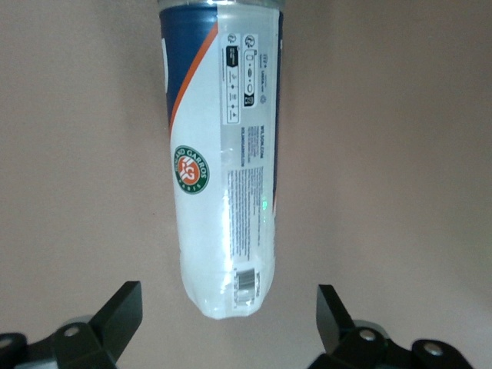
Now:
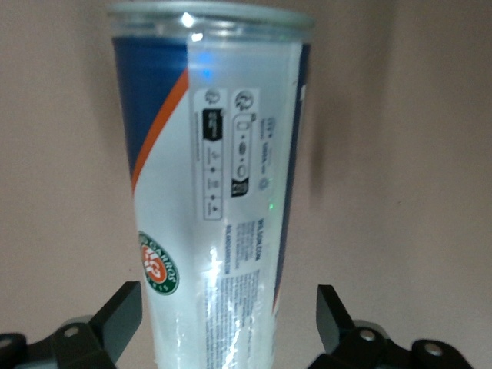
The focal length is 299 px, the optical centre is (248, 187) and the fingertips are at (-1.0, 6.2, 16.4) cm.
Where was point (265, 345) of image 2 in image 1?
[269, 240]
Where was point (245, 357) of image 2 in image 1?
[256, 244]
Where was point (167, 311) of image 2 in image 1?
[199, 206]
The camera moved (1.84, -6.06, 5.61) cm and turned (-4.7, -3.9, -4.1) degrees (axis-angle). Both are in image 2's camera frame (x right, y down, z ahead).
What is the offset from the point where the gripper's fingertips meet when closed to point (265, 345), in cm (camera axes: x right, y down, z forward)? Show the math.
Match in image 1: (269, 240)
Lens distortion: small
Without the rotation = (269, 240) rotated by (4.7, 3.9, 4.1) degrees = (286, 217)
Shift in y = 217 - 345 = -128 px
Pixels from centre = 217 - 187 = 30 px
Depth = (focal length * move down - pixels from centre * move ahead) / shift = (299 * (-6.06) - 30 * 5.61) / (-128) = (-1811.94 - 168.3) / (-128) = -1980.24 / (-128) = 15.5 cm
Right of the camera = (x - centre x) * depth / focal length = (265 - 248) * 15.5 / 299 = 0.9 cm
Down from the camera = (y - centre y) * depth / focal length = (345 - 187) * 15.5 / 299 = 8.2 cm
From the fingertips = (right, down, depth) - fingertips = (0.9, 8.2, 15.5) - (-1.0, 6.2, 16.4) = (1.9, 2.0, -0.9) cm
If I closed now, would that point be between the fingertips? no
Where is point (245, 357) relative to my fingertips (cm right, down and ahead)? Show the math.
Match in image 1: (256, 244)
Lens distortion: small
Without the rotation = (256, 244) rotated by (4.7, 3.9, 4.1) degrees = (273, 220)
Shift in y = 220 - 357 = -137 px
Pixels from centre = 220 - 187 = 33 px
Depth = (focal length * move down - pixels from centre * move ahead) / shift = (299 * (-6.06) - 33 * 5.61) / (-137) = (-1811.94 - 185.13) / (-137) = -1997.07 / (-137) = 14.6 cm
Right of the camera = (x - centre x) * depth / focal length = (245 - 248) * 14.6 / 299 = -0.1 cm
Down from the camera = (y - centre y) * depth / focal length = (357 - 187) * 14.6 / 299 = 8.3 cm
From the fingertips = (right, down, depth) - fingertips = (-0.1, 8.3, 14.6) - (-1.0, 6.2, 16.4) = (0.9, 2.1, -1.8) cm
If I closed now, would that point be between the fingertips? no
